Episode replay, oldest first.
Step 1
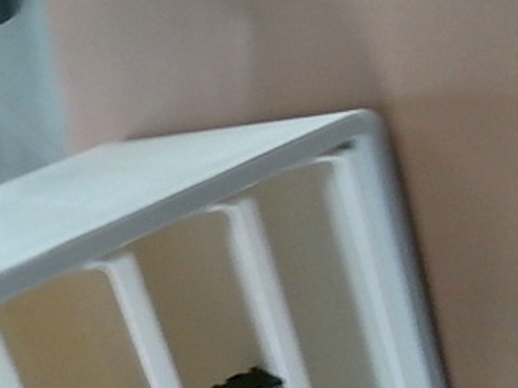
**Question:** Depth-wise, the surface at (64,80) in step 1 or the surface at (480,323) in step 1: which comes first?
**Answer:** The surface at (480,323) in step 1.

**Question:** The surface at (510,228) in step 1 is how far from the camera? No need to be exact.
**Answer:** ~349 mm.

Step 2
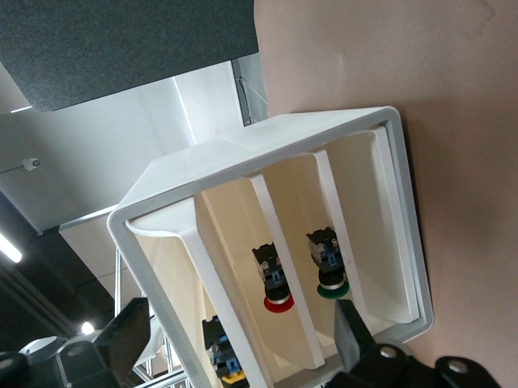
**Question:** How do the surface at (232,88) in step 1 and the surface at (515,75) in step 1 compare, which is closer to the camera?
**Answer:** The surface at (515,75) in step 1.

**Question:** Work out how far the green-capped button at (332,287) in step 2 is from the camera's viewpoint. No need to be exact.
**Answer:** ~367 mm.

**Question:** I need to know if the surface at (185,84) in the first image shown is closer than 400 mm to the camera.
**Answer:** No.

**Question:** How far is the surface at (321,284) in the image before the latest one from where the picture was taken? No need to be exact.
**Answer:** ~424 mm.

